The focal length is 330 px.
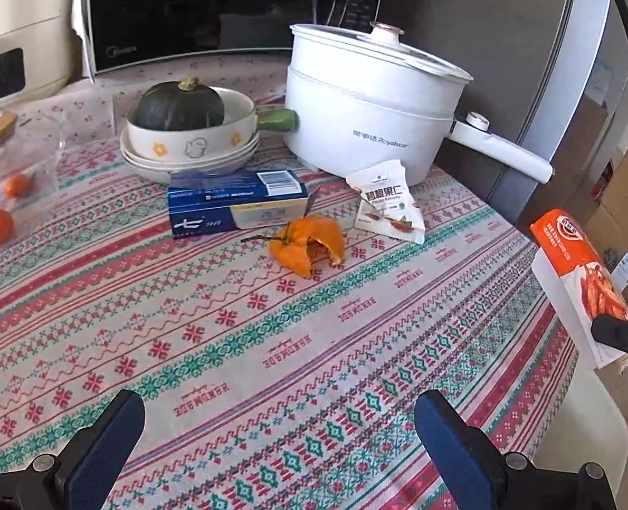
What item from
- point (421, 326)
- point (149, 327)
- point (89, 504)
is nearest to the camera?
point (89, 504)

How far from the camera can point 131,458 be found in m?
0.147

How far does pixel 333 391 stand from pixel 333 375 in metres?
0.012

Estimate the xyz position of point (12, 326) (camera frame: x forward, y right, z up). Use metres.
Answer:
(0.181, -0.256, -0.051)

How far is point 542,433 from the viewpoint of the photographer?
0.203 metres

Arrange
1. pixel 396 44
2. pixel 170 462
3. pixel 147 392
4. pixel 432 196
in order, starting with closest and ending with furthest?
1. pixel 170 462
2. pixel 147 392
3. pixel 396 44
4. pixel 432 196

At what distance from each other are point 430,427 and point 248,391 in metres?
0.141

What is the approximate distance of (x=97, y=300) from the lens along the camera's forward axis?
22.1cm

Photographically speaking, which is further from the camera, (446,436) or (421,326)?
(421,326)

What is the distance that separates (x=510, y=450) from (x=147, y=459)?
0.274 m

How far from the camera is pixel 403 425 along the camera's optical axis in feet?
0.646

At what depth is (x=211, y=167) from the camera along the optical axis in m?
0.321

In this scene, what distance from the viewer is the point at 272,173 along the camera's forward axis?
30.7 cm

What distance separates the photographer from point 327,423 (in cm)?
19.2

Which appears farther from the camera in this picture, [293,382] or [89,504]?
[293,382]

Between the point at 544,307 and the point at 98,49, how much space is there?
631 mm

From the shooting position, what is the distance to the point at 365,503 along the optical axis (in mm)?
156

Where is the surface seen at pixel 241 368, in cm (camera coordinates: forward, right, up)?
(20.9, -5.0, -7.8)

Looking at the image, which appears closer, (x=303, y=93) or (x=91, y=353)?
(x=91, y=353)

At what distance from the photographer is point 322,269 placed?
0.948 feet

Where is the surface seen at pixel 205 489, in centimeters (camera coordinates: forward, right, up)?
(14.7, -6.2, -13.7)

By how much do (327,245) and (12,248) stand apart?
332 mm

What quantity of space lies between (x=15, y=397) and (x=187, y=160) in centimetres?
27.3
